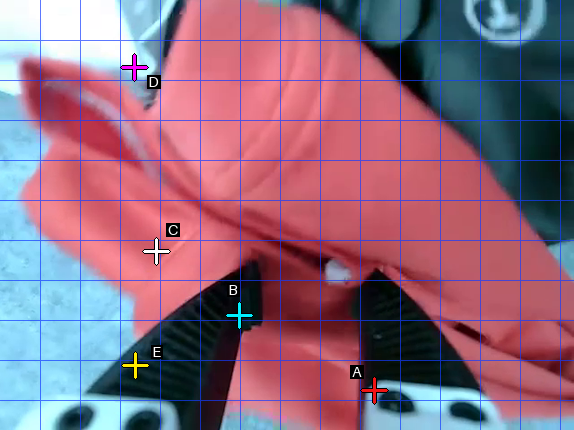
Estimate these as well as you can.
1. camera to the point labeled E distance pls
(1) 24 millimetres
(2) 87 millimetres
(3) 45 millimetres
2
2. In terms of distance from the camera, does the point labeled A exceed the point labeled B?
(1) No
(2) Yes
1
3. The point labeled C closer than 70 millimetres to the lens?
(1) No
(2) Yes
1
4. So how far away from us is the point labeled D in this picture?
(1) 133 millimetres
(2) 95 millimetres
1
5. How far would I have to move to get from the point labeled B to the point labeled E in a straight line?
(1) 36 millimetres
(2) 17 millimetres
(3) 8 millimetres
1
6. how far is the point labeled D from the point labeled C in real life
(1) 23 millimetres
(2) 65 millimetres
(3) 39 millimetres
2
